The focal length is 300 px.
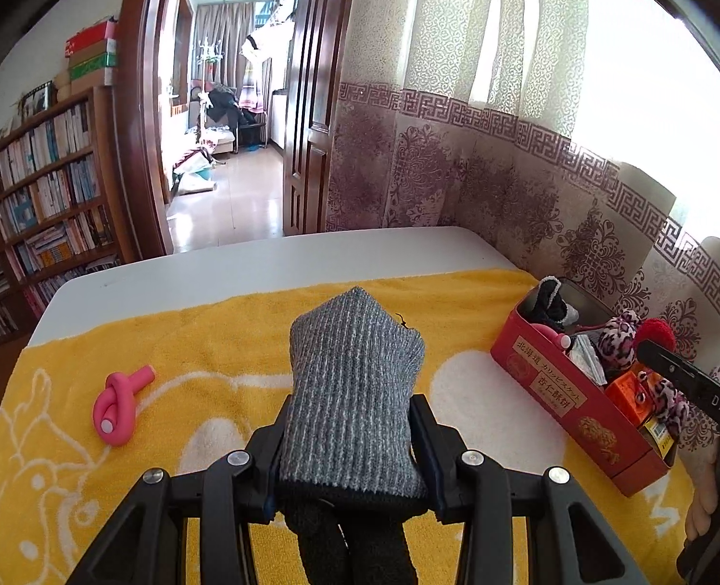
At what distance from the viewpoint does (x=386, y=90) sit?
1.908 feet

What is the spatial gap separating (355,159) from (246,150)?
3.852 meters

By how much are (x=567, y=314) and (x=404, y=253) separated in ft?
0.824

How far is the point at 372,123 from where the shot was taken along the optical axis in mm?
641

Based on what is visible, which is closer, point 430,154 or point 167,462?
point 167,462

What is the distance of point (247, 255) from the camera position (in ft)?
1.305

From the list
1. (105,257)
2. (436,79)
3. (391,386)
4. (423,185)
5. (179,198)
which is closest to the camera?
(391,386)

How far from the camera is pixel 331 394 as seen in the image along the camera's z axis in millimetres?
86

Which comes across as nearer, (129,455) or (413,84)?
(129,455)

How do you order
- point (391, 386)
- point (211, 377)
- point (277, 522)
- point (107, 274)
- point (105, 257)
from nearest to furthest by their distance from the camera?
point (391, 386) < point (277, 522) < point (211, 377) < point (107, 274) < point (105, 257)

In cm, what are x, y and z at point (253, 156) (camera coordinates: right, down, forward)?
(-145.2, -193.3, 362.4)

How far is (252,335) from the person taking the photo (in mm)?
272

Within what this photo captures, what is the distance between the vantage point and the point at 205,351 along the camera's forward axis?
0.812 feet

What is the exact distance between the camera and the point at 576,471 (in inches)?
6.87

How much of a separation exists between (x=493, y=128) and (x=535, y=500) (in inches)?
20.13

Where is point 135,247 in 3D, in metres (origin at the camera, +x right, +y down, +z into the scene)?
(-1.161, -0.272, 1.204)

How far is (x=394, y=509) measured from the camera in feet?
0.215

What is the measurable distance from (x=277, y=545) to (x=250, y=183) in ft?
10.036

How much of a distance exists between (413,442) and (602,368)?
28.2 centimetres

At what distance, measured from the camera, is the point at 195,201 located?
7.581ft

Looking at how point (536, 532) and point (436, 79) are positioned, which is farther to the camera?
point (436, 79)

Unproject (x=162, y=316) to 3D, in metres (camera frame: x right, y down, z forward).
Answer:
(-0.220, 0.021, 0.276)

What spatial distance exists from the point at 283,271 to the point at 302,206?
3.317ft
